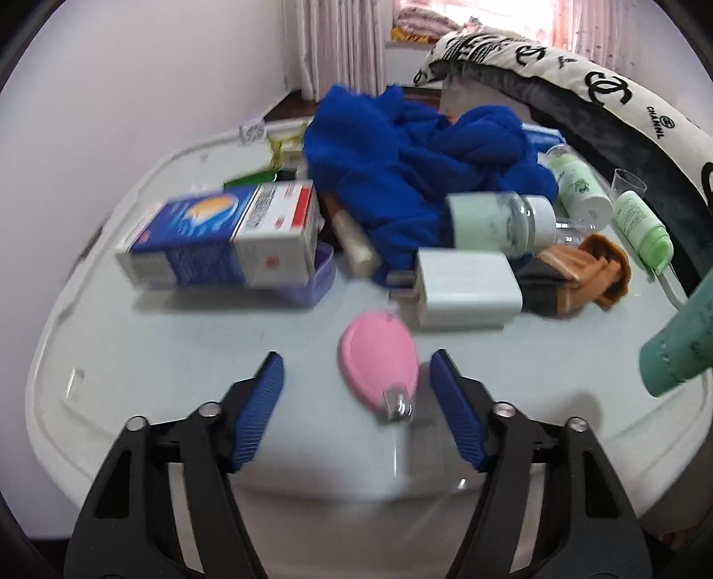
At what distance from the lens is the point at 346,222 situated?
0.158 metres

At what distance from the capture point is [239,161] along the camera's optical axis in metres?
0.258

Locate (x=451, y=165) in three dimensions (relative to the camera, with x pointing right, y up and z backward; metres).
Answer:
(0.055, 0.073, -0.144)

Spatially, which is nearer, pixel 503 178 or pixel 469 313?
pixel 469 313

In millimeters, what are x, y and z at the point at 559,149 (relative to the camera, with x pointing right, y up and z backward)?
(210, 145, -201)

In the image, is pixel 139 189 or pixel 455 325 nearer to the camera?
pixel 455 325

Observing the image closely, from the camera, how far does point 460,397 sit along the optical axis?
81 mm

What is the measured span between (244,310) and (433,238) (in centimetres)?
11.0

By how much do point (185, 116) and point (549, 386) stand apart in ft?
3.114

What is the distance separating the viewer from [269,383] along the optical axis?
0.097m

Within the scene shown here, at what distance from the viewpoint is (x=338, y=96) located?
0.474ft

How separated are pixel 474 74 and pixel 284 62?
143.3cm

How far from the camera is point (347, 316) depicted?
141 millimetres

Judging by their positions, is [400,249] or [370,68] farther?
[370,68]

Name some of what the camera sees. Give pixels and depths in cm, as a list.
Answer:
- table [178, 356]: 12.5 cm

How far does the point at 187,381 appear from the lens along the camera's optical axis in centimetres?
11.7

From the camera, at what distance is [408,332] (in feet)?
0.439

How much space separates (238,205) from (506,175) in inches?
6.42
